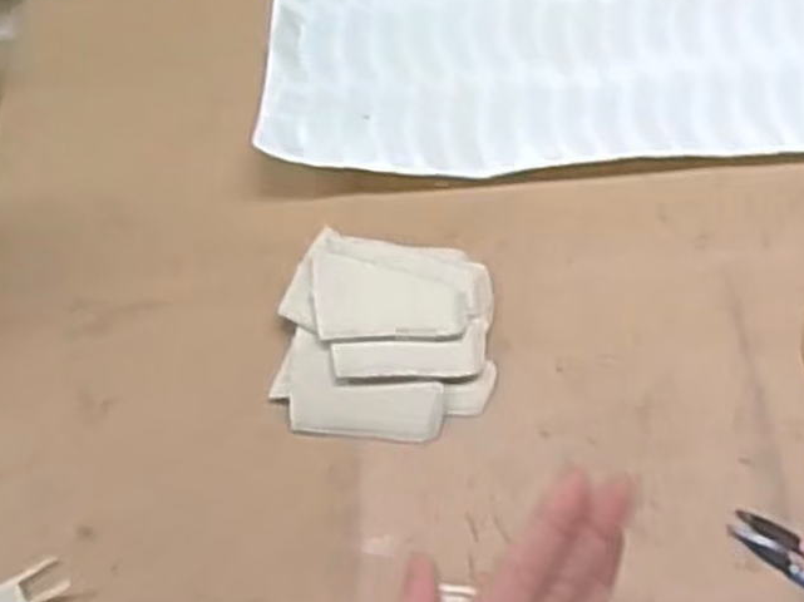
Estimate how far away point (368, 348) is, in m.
0.549
